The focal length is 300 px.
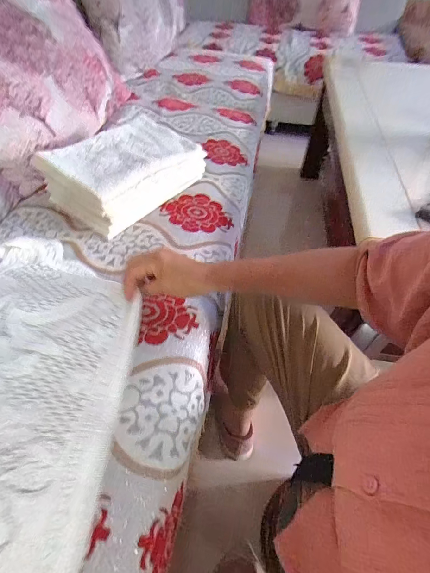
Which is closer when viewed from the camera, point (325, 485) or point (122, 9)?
point (325, 485)

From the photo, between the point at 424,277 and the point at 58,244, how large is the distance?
61.0 cm

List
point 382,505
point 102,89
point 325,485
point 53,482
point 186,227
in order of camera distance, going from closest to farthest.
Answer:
point 382,505 < point 53,482 < point 325,485 < point 186,227 < point 102,89

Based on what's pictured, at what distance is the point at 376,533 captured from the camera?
209 mm

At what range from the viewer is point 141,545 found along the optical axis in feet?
1.102

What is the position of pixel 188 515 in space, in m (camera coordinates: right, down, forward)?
(-0.059, 0.514, 0.671)

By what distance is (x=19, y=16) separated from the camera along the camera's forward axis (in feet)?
2.187

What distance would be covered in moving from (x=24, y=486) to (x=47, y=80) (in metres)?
0.837

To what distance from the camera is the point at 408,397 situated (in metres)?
0.236

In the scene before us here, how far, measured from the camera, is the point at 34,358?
380 millimetres

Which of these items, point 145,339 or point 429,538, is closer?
point 429,538

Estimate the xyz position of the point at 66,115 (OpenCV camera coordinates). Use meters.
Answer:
(-0.373, -0.433, 0.754)

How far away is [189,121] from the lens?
3.245 ft

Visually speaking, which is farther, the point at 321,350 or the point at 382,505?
the point at 321,350

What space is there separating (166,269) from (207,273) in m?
0.059

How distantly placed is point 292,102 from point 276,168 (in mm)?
387

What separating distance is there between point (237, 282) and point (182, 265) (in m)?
0.083

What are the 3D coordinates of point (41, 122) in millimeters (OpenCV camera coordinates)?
(-406, -382, 698)

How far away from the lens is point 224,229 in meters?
0.706

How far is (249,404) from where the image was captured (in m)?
0.669

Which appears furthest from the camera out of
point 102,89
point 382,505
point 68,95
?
point 102,89

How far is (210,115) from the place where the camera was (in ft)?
3.421

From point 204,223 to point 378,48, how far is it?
1.870 m
